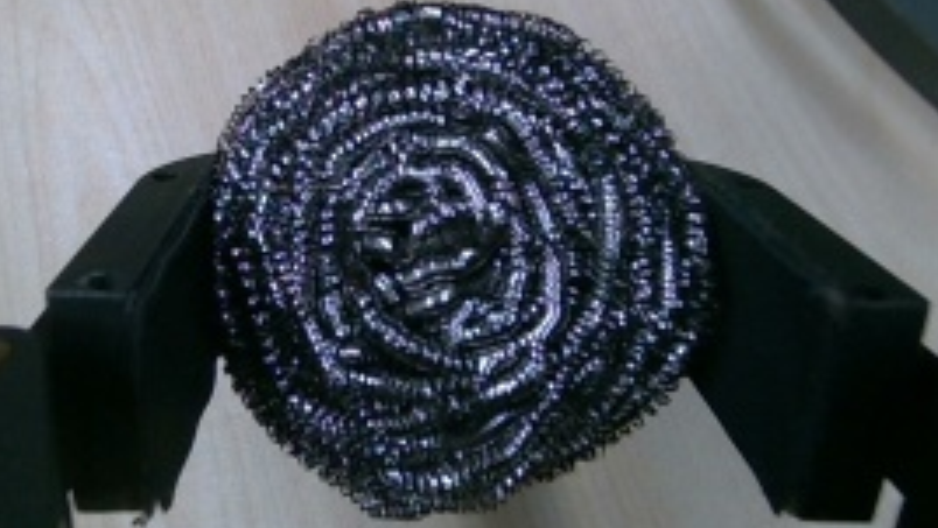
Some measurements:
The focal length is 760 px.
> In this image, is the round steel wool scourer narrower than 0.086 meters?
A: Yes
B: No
A: Yes
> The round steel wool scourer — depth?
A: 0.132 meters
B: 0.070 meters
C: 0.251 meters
B: 0.070 meters
